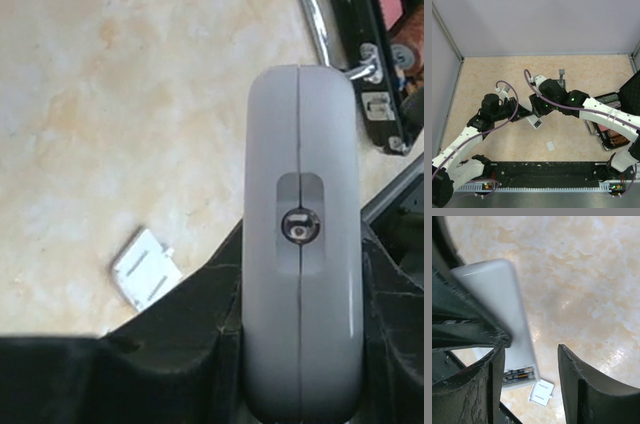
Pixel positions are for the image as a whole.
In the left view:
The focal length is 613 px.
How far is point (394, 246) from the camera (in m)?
0.569
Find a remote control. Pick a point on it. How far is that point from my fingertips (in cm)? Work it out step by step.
Where the fingertips would meet: pixel (303, 233), depth ≈ 14.9 cm
Remote control: pixel (301, 170), depth ≈ 8.6 cm
Ahead = object depth - fingertip depth = 8.6 - 14.9 = -6.3 cm
Right of the fingertips ≈ 0.0 cm
Down from the fingertips ≈ -1.7 cm
Total distance = √(ahead² + right² + down²) = √((-6.3)² + 0.0² + (-1.7)²) = 6.5 cm
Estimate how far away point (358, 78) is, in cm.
48.4
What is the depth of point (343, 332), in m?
0.082
